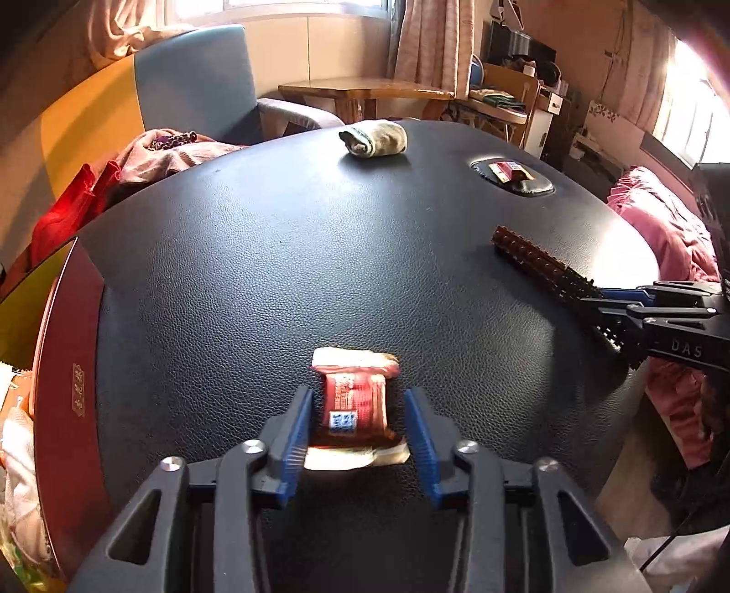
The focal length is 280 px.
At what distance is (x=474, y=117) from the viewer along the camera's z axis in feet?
3.869

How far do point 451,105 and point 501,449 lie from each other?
5.647 feet

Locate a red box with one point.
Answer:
[68, 373]

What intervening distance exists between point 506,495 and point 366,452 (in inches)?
2.50

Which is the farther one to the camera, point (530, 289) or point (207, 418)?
point (530, 289)

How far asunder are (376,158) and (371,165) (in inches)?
1.10

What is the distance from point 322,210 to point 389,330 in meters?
0.135

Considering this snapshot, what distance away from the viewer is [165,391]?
0.421 feet

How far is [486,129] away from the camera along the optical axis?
1413 mm

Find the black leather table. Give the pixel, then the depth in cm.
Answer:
(319, 255), 19.6 cm

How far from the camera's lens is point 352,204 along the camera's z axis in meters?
0.239

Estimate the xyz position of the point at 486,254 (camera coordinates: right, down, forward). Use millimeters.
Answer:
(102, -52, 205)

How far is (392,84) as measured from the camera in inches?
31.07

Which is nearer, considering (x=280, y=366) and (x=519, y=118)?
(x=280, y=366)

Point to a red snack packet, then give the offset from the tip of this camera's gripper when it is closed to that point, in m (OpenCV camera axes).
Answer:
(353,403), offset (-0.002, 0.000, -0.018)

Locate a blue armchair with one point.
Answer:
[196,86]

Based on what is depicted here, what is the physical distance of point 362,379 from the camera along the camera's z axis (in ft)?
0.392

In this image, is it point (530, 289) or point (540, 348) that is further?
point (530, 289)

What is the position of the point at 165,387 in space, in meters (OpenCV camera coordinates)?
(-0.111, 0.040, 0.129)

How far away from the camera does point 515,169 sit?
11.50 inches

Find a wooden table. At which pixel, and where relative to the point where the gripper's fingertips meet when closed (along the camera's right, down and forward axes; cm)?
[365, 89], offset (1.8, -71.9, 50.0)

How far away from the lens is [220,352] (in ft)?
0.479
